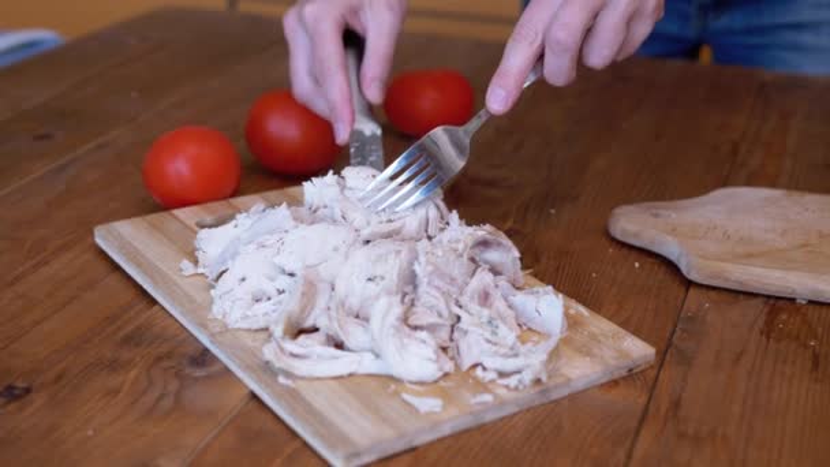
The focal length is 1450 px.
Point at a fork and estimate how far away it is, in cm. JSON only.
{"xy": [429, 163], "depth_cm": 94.1}
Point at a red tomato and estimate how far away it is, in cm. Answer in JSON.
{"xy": [191, 167], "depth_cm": 99.0}
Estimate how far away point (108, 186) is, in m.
1.046
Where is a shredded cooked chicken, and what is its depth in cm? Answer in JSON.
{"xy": [380, 288], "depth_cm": 83.6}
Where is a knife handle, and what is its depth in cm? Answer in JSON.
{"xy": [355, 73], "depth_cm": 103.6}
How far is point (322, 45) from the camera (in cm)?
100.2
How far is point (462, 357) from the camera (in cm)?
81.0
